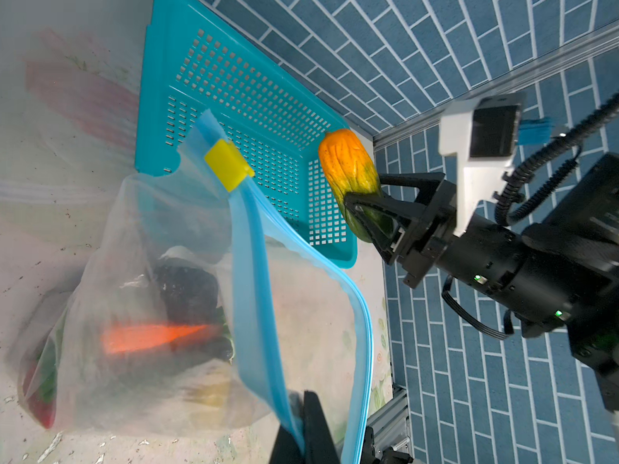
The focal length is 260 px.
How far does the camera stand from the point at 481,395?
0.641 m

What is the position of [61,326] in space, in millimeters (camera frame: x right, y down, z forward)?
(-238, 84, 235)

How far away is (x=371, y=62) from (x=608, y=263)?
54.1 cm

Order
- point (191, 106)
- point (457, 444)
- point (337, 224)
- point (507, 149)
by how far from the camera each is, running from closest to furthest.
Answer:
point (507, 149)
point (191, 106)
point (337, 224)
point (457, 444)

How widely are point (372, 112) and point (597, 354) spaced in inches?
26.70

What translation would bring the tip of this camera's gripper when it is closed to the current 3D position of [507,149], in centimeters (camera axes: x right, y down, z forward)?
(12.1, -10.3, 7.4)

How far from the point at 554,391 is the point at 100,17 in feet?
3.275

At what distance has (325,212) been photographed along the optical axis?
486 millimetres

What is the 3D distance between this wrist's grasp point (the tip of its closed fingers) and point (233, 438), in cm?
36.9

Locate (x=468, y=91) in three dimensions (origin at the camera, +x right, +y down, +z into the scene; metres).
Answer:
(0.398, -0.325, 0.696)

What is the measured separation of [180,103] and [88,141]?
0.385ft

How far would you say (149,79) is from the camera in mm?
259

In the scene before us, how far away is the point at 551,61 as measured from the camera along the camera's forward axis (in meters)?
0.604

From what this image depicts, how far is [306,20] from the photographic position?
478 mm

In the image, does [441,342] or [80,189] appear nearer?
[80,189]

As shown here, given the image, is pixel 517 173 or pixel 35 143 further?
pixel 35 143

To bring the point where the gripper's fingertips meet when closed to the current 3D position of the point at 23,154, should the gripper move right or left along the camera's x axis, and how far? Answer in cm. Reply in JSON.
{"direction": "left", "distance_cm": 28.2}

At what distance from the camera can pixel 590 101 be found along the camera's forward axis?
22.55 inches

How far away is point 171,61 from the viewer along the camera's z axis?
32.7 cm

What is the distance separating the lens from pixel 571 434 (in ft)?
1.755

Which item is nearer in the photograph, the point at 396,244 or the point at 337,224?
the point at 396,244

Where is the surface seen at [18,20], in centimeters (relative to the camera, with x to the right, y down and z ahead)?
(-29.9, -20.3, 27.6)

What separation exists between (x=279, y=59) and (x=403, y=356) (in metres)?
0.794

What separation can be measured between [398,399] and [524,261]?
685 millimetres

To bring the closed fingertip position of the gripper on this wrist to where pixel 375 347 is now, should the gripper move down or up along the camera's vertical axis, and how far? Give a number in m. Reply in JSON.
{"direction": "down", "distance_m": 0.234}

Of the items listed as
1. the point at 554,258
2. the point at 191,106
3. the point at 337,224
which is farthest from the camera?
the point at 337,224

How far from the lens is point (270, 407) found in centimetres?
7.6
